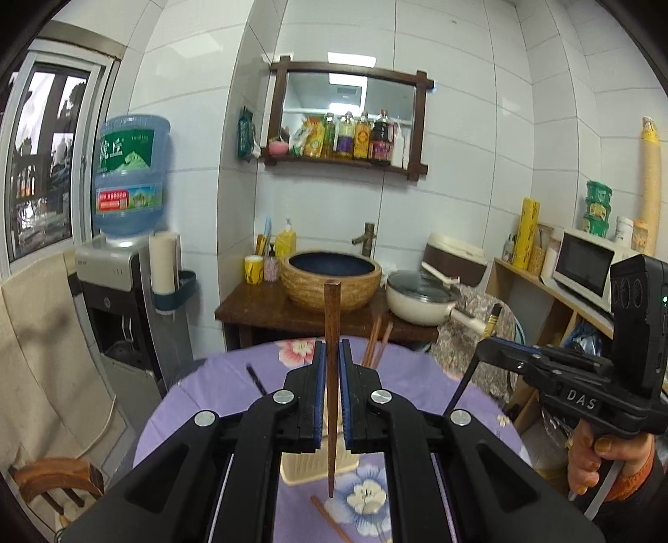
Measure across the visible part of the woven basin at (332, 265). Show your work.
Real size ≈ 34.4 cm
Edges: (281, 276), (377, 287)
Apparent size = √((377 − 281)² + (287 − 276)²) = 97 px
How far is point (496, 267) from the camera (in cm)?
121.1
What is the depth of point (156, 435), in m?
0.32
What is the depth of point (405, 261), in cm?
123.5
